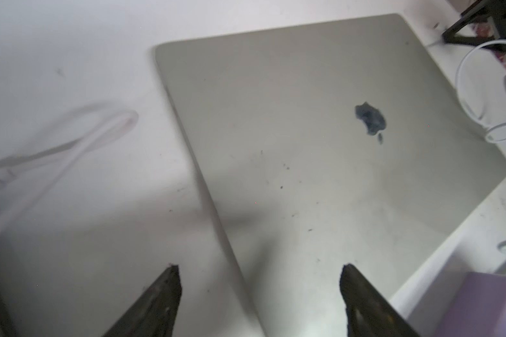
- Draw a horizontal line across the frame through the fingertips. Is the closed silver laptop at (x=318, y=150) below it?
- no
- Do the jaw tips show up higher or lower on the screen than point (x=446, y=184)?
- lower
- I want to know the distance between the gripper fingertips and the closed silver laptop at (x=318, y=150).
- 9.5 cm
